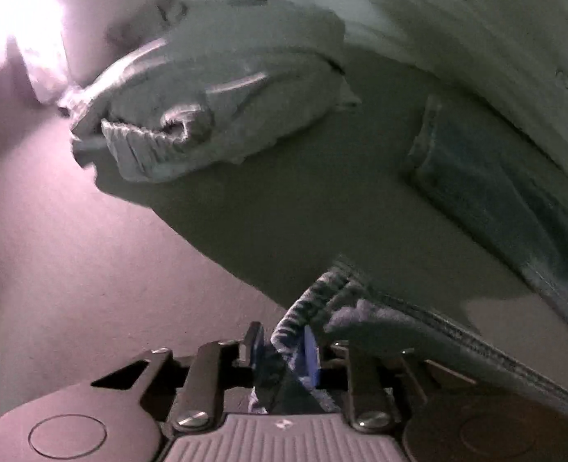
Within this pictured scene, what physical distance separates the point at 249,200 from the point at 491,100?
458 mm

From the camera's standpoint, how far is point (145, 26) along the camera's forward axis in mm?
284

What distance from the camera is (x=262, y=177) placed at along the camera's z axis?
244mm

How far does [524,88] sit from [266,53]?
415mm

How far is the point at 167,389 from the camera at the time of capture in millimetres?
77

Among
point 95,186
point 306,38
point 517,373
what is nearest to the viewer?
point 517,373

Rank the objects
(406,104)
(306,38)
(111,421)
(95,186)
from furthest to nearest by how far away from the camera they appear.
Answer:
1. (406,104)
2. (306,38)
3. (95,186)
4. (111,421)

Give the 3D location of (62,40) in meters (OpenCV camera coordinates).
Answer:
(-0.291, -0.254, 0.259)

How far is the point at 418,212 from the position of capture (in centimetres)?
24.3

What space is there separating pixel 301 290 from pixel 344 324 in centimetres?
4.2

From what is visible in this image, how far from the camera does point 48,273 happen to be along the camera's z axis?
6.91 inches

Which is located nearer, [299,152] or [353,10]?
[299,152]

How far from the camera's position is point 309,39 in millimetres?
283

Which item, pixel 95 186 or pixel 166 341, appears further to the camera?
pixel 95 186

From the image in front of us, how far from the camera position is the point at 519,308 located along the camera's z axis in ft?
0.655

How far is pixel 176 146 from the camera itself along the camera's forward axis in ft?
0.710

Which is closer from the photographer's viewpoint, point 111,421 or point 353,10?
point 111,421

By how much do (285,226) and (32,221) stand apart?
221mm

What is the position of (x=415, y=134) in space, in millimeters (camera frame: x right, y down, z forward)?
(147, -109, 309)

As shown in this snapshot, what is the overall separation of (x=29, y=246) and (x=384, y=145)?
340 millimetres

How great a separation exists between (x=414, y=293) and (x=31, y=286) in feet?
0.929

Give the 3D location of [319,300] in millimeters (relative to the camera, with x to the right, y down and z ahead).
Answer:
(19, 37, 160)

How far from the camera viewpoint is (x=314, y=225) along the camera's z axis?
223 mm
